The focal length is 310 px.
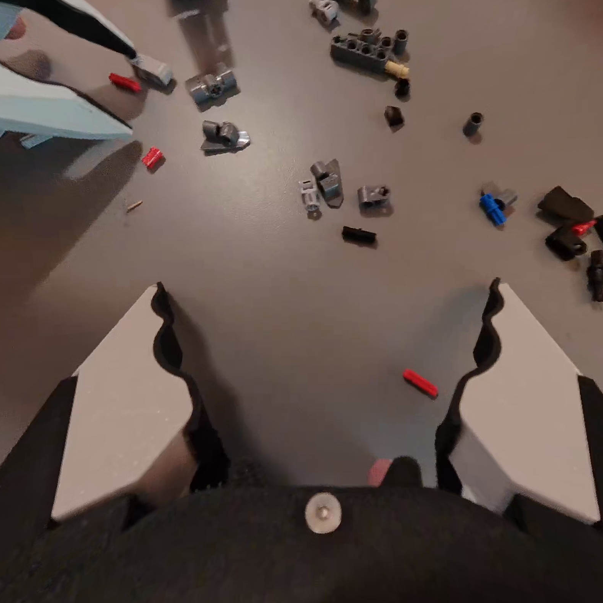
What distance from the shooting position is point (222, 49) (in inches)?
6.73

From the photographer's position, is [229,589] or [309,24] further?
[309,24]

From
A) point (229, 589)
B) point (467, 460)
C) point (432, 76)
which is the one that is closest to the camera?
point (229, 589)

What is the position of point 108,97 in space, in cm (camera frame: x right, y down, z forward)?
(-9.9, -10.7, 17.1)

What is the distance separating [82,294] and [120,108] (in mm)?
99

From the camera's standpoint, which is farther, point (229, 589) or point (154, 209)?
point (154, 209)

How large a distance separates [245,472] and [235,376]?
0.084 m

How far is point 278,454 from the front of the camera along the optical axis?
0.133 meters

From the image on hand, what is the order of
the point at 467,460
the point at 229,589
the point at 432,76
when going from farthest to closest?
1. the point at 432,76
2. the point at 467,460
3. the point at 229,589

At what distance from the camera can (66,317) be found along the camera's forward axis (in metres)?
0.152

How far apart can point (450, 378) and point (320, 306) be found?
6.7 cm

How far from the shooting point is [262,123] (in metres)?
0.162

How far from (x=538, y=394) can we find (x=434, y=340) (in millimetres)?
66

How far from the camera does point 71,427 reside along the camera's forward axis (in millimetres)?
71

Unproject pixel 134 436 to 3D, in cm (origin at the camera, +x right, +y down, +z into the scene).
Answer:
(-3.4, 2.8, 6.8)

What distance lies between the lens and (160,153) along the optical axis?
15.9 centimetres

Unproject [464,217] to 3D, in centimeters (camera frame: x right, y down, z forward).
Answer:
(8.1, -4.1, 14.4)

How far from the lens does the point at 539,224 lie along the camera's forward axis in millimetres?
140

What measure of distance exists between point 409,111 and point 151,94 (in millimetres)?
136

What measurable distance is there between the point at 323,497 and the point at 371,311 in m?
0.097

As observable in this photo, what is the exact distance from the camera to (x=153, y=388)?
0.078 m

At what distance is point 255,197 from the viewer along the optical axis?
15.5 centimetres
